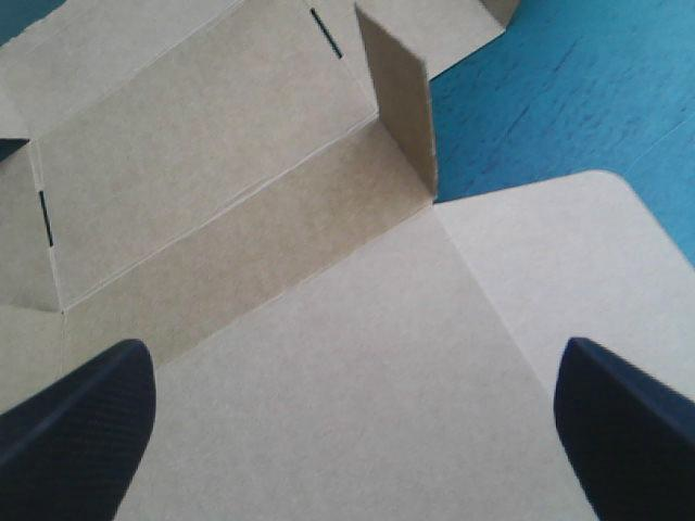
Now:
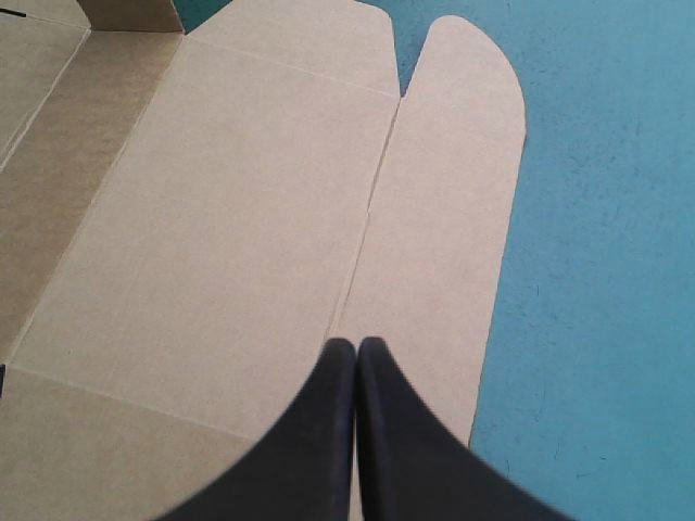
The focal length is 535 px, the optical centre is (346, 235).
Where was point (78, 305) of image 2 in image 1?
[240, 387]
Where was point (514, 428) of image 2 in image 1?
out of view
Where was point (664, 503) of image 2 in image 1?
out of view
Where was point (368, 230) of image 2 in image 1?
hidden
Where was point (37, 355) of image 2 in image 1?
[198, 434]
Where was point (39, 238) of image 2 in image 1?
[216, 301]
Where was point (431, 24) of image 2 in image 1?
out of view
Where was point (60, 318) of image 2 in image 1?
[222, 398]
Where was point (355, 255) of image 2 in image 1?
hidden
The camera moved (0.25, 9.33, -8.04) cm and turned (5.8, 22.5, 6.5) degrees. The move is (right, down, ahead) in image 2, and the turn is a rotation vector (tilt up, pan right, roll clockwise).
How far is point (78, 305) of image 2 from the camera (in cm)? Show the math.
Same point in image 1: (240, 387)
Lens distortion: small
With the camera's turn undone = (240, 387) rotated by (-5.8, -22.5, -6.5) degrees = (7, 508)
Shift in y = 508 - 305 = 203 px
Pixels from centre = 508 - 235 = 273 px
Depth = (focal length * move down - pixels from centre * move ahead) / shift = (535 * 9.33 - 273 * (-8.04)) / 203 = (4991.55 - (-2194.92)) / 203 = 7186.47 / 203 = 35.4 cm
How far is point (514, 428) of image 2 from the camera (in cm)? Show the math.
Same point in image 1: out of view, so can't triangulate
Depth: about 33.2 cm
